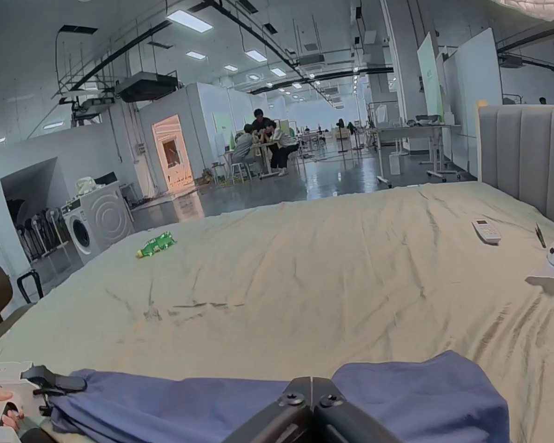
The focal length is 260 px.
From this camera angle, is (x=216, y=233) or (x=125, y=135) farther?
(x=125, y=135)

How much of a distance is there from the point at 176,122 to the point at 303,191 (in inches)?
213.20

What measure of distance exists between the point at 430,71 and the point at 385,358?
14.502 ft

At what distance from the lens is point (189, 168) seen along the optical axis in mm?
7628

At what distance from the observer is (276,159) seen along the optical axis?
5769 mm

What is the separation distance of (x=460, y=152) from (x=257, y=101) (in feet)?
19.21

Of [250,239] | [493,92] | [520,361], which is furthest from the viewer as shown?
[493,92]

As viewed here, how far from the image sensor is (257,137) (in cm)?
571.5

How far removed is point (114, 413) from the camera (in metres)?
0.28

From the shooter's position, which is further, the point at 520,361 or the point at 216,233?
the point at 216,233

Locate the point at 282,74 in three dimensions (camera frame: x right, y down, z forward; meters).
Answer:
(0.032, -4.422, 7.228)

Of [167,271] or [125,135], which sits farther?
[125,135]

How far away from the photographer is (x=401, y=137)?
2.94m

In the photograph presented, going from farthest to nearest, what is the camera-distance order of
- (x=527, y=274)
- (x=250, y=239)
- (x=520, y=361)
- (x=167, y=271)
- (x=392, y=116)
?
(x=392, y=116)
(x=250, y=239)
(x=167, y=271)
(x=527, y=274)
(x=520, y=361)

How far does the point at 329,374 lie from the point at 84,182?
340.4cm

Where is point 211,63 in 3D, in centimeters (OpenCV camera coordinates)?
(-204.4, -475.7, 700.3)

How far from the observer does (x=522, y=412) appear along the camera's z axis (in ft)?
0.48

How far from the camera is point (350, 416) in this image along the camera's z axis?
66 mm

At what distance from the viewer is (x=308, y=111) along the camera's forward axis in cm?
725.5

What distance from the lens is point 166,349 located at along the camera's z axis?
1.370ft

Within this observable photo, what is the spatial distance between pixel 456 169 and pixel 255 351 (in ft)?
13.71

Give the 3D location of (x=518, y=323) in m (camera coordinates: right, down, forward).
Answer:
(0.365, 0.140, 0.263)

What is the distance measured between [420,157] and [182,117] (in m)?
6.30
